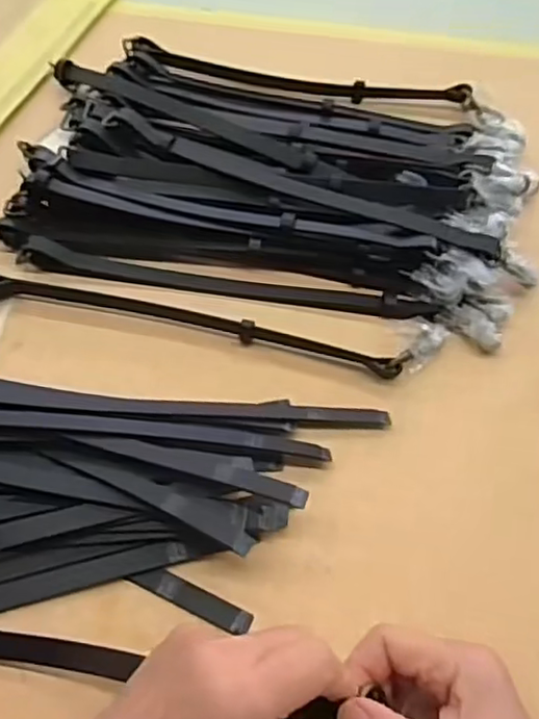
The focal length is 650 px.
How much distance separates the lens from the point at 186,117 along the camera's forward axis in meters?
0.598

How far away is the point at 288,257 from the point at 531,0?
651mm

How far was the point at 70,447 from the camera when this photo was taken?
1.381 feet

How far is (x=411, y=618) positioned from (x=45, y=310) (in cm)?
34.3

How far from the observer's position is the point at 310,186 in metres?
0.561

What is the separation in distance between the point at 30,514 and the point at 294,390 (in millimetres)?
200

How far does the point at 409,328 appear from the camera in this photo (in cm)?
50.1

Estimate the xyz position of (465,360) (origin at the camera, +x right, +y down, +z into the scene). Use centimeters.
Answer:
(14.4, 0.2, 49.8)

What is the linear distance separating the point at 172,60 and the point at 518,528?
54.0 centimetres

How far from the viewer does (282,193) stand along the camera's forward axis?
0.556 metres

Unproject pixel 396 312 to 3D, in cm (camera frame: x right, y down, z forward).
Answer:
(9.7, -3.4, 51.6)

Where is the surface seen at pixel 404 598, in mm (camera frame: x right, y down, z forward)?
(82, 149, 401)

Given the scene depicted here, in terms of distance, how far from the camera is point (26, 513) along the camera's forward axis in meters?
0.390

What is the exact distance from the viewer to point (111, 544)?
0.393 metres

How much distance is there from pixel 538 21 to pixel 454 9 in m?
0.117

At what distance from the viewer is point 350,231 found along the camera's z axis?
53.8cm

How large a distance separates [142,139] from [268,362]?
0.237 metres

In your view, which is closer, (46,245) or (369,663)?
(369,663)

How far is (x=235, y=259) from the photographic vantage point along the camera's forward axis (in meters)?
0.538
